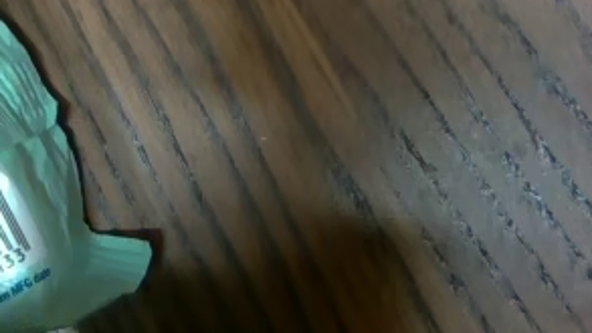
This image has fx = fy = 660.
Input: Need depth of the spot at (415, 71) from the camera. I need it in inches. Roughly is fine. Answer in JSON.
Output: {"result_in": 4}
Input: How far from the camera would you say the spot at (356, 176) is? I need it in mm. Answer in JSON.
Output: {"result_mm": 113}
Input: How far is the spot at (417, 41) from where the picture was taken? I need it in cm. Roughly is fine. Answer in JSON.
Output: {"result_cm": 11}
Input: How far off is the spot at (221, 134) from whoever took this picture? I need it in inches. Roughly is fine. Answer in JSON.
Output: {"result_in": 4}
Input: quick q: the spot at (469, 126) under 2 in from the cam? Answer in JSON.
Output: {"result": false}
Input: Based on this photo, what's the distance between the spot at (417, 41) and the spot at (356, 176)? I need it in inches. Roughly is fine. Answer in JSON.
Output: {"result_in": 1}
